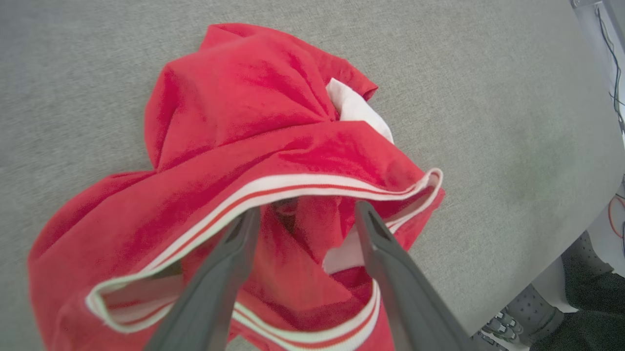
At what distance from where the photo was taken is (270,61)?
0.132 m

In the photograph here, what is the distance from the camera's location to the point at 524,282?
24.9 cm

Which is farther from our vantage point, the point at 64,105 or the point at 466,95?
the point at 466,95

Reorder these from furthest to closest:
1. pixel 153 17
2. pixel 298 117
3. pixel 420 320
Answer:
1. pixel 153 17
2. pixel 298 117
3. pixel 420 320

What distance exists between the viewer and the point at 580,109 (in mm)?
298

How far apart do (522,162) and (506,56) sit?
12.2cm

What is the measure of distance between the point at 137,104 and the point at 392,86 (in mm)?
203

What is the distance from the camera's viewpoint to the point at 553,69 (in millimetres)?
289

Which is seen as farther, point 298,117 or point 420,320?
point 298,117

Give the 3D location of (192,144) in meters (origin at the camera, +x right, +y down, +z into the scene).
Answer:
(-0.067, -0.012, 0.133)

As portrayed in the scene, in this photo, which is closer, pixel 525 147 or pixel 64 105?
pixel 64 105

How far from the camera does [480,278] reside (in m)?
0.231

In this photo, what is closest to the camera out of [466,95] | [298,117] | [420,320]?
[420,320]

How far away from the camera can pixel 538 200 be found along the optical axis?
10.28 inches

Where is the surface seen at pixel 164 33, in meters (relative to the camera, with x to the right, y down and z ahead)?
(-0.113, -0.101, 0.178)

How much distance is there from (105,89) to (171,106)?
65 mm

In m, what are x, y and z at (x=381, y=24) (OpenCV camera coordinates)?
(0.065, -0.134, 0.223)

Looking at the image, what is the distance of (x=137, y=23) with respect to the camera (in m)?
0.175

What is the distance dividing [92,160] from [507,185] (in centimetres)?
36.6

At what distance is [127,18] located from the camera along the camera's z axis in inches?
6.89

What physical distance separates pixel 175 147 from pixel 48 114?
0.106m

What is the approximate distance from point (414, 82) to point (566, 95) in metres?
0.240

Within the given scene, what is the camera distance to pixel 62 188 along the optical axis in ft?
0.487
